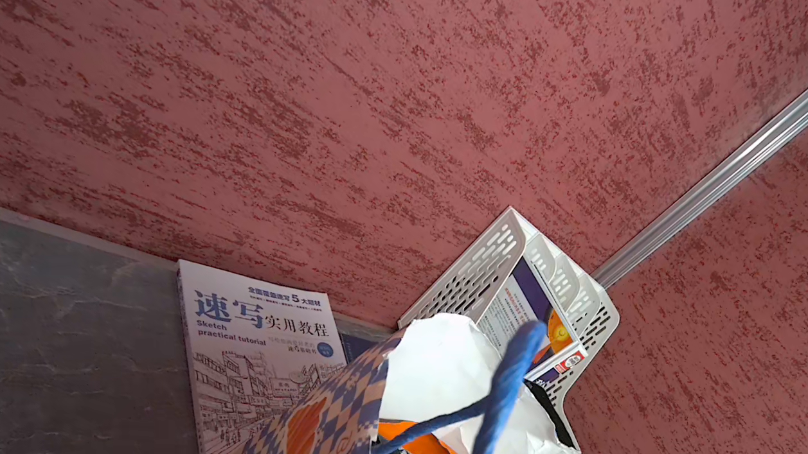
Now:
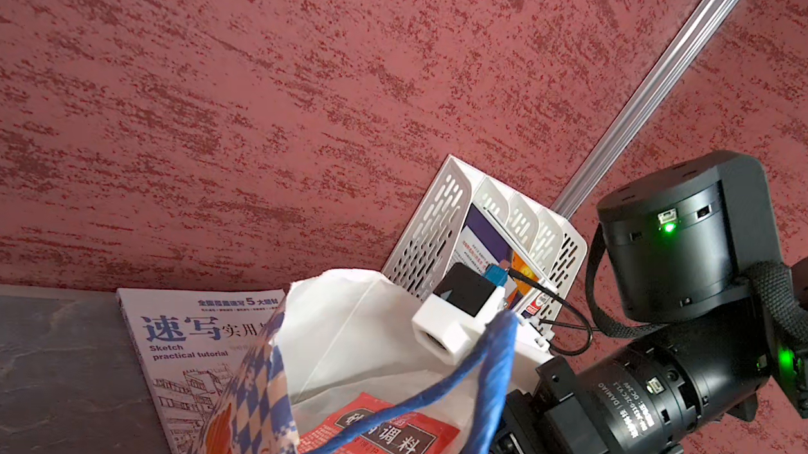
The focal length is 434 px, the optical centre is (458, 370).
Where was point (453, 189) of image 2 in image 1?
[507, 238]
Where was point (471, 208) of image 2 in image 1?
[521, 260]
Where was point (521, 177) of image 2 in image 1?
[570, 241]
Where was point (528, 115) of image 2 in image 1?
[590, 187]
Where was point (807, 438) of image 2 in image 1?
out of view
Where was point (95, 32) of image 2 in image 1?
[227, 32]
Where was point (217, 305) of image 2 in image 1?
[265, 295]
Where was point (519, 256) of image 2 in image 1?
[556, 314]
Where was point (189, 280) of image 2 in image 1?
[243, 265]
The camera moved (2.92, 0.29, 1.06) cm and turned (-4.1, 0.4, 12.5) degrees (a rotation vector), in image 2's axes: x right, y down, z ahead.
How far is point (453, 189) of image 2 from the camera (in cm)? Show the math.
Match in image 1: (507, 238)
Lens distortion: small, but non-square pixels can throw off triangulation
Depth by eye ≈ 63.1 cm
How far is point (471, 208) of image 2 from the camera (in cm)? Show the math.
Match in image 1: (521, 260)
Lens distortion: small, but non-square pixels can throw off triangulation
Depth by eye ≈ 63.8 cm
